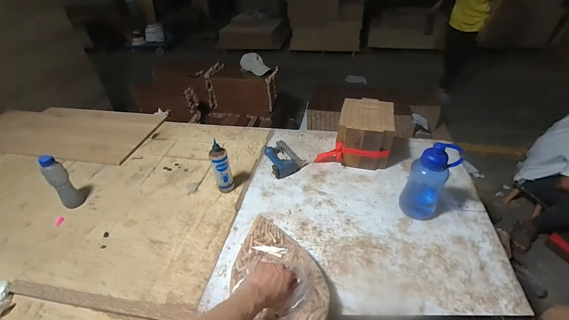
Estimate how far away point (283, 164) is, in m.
1.097
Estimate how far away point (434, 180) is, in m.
0.773
